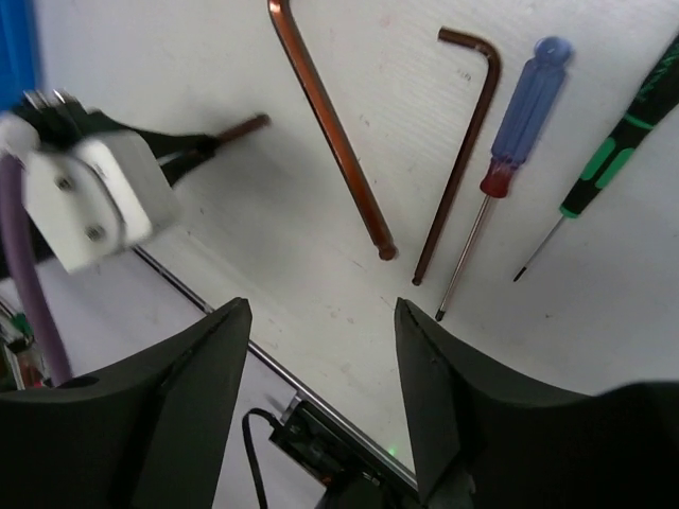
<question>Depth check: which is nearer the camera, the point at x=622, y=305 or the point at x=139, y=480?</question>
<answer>The point at x=139, y=480</answer>
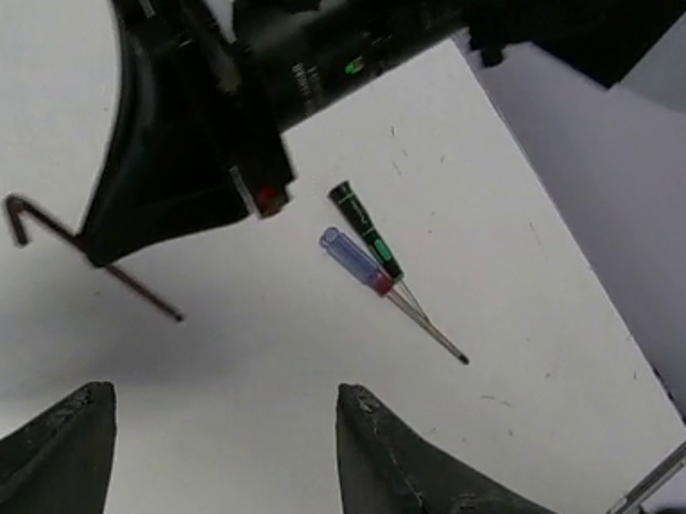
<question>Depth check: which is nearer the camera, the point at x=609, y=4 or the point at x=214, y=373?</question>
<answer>The point at x=609, y=4</answer>
